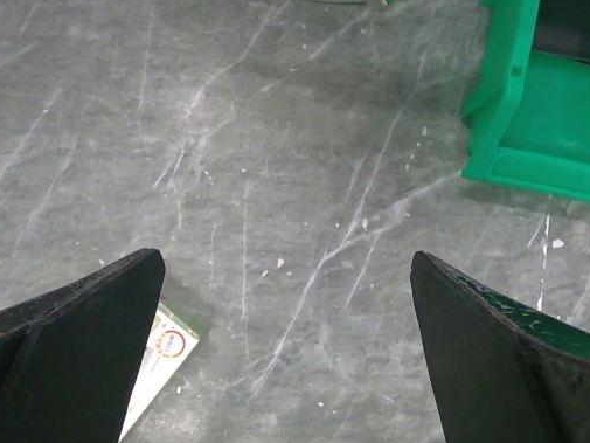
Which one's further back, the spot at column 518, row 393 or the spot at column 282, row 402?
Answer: The spot at column 282, row 402 sits farther back.
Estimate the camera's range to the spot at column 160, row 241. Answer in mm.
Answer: About 329 millimetres from the camera.
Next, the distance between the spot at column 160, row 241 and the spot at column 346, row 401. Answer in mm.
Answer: About 173 millimetres, straight-line.
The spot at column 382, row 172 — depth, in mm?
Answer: 335 millimetres from the camera.
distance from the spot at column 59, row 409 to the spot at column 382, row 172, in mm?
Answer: My estimate is 277 millimetres.
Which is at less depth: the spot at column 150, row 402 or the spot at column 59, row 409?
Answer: The spot at column 59, row 409 is in front.
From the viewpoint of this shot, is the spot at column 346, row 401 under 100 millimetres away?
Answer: nope
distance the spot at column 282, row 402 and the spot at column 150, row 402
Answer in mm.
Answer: 89 millimetres
